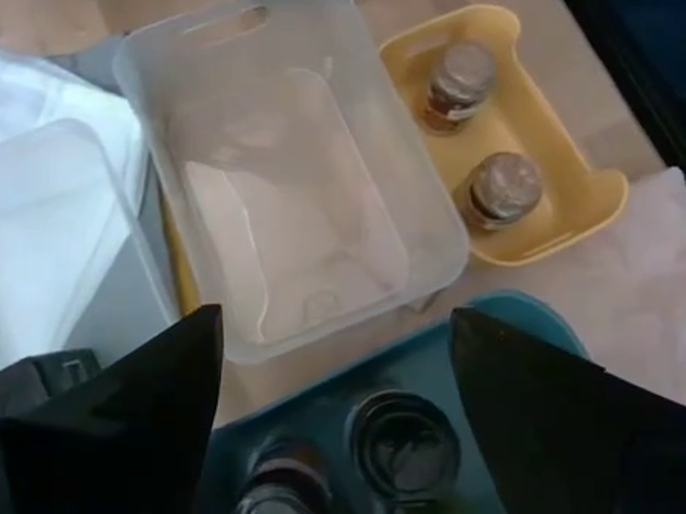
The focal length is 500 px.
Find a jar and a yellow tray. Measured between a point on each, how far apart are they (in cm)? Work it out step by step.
Jar: at (464, 71), depth ≈ 29.0 cm
Yellow tray: at (514, 125), depth ≈ 33.9 cm
Difference in the image plane ≈ 5.7 cm
Depth difference = 33.9 − 29.0 = 4.9 cm
Distance = √(difference in the image plane² + depth difference²) = √(5.7² + 4.9²) = 7.5 cm
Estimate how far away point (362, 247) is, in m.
0.330
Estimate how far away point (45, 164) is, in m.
0.334
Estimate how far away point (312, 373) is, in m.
0.312
